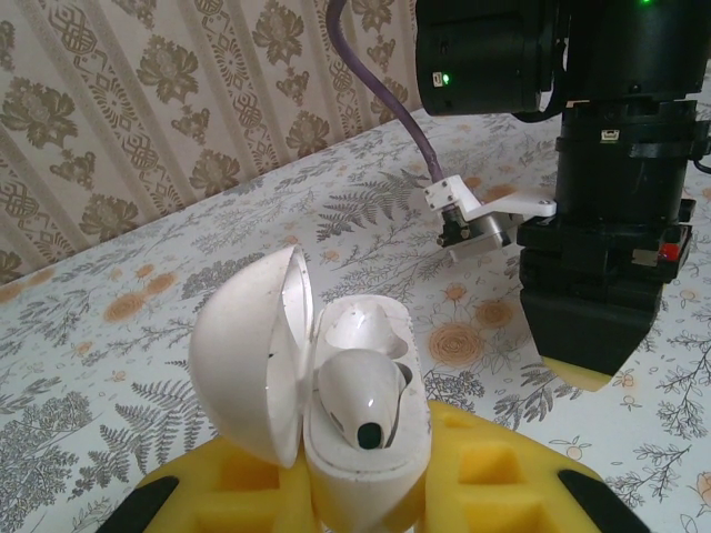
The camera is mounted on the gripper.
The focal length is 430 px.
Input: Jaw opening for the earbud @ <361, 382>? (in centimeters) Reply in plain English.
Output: The earbud @ <361, 382> has a width of 1.3 centimeters.
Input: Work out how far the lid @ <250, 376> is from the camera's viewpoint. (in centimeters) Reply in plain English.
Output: Seen from the camera, the lid @ <250, 376> lies at a depth of 6.0 centimeters.
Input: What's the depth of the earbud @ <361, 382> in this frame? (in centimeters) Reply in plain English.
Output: In camera coordinates, the earbud @ <361, 382> has a depth of 6.5 centimeters.
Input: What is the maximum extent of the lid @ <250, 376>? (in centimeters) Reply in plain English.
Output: The object referred to as the lid @ <250, 376> is roughly 3.2 centimeters long.
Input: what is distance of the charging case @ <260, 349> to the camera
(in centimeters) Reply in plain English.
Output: In camera coordinates, the charging case @ <260, 349> has a depth of 6.2 centimeters.
